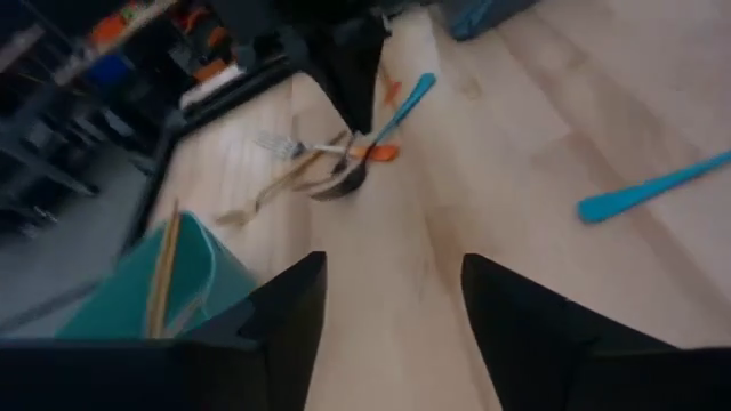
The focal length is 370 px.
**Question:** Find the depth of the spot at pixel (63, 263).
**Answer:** ~8.8 feet.

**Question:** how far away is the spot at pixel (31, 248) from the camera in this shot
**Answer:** ~10.4 feet.

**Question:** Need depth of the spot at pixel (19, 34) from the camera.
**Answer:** ~10.7 feet.

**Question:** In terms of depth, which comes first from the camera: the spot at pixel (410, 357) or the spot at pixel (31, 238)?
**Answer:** The spot at pixel (410, 357).

